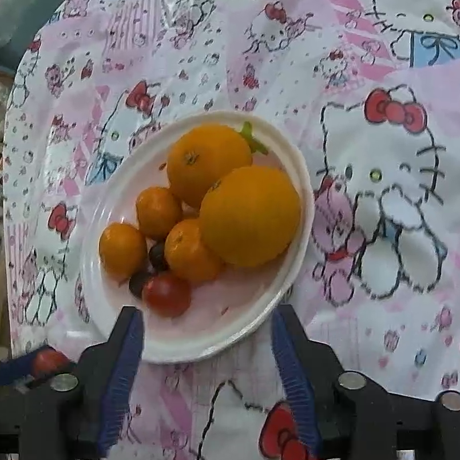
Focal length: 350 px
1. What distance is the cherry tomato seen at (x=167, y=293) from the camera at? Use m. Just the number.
0.236
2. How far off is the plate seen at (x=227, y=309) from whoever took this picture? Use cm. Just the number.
22.8
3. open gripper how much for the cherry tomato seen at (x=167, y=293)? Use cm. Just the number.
3.4
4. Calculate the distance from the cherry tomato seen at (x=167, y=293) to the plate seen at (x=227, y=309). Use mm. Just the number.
42
